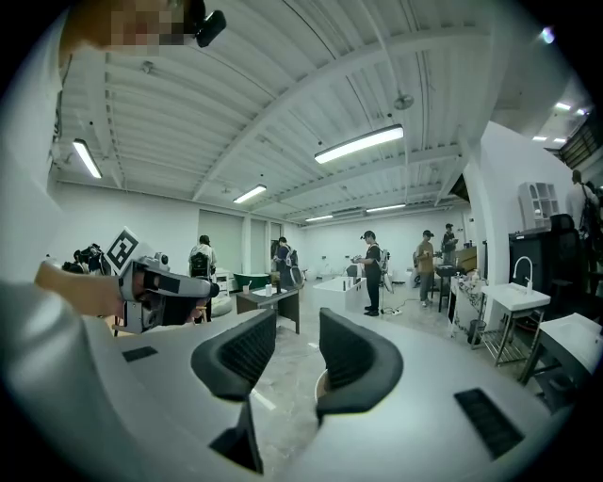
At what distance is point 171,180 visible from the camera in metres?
2.555

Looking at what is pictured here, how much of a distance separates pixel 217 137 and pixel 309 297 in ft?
13.684

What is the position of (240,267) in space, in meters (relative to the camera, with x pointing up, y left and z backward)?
(-0.983, 2.007, -4.782)

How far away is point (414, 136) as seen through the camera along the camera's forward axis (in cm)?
152.8

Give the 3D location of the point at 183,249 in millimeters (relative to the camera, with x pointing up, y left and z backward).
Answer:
(-246, 3124, -3282)

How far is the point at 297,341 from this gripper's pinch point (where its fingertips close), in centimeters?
221.9

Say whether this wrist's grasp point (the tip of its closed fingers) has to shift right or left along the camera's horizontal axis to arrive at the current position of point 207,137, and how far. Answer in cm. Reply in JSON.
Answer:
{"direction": "left", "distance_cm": 132.3}

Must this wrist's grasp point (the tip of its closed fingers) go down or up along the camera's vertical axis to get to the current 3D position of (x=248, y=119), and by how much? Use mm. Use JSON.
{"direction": "up", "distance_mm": 1600}

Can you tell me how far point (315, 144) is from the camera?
1.993 meters

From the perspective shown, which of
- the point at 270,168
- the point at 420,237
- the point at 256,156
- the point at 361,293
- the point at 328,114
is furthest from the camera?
the point at 420,237

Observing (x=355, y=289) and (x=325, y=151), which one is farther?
(x=355, y=289)

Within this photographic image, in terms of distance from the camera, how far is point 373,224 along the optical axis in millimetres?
5207

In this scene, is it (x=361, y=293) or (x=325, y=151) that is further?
(x=361, y=293)

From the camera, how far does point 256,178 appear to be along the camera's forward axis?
3019mm

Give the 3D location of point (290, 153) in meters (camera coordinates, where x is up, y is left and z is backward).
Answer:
(1.477, 0.119, -2.221)

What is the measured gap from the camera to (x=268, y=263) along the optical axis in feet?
18.294

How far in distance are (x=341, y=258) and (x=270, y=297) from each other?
15.663ft

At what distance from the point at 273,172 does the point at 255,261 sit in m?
3.447

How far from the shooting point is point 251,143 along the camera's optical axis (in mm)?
1915

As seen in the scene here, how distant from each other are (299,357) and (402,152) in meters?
3.521

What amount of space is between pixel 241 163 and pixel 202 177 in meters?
1.114

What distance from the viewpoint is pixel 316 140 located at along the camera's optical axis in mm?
1907

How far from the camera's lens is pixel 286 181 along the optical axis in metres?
3.209

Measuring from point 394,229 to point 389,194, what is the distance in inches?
67.56

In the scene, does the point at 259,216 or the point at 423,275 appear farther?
the point at 259,216

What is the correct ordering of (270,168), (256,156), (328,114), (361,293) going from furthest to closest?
(361,293) → (270,168) → (256,156) → (328,114)

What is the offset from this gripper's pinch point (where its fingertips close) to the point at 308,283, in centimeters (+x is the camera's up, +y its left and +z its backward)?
(-177.7, -46.0, -566.8)
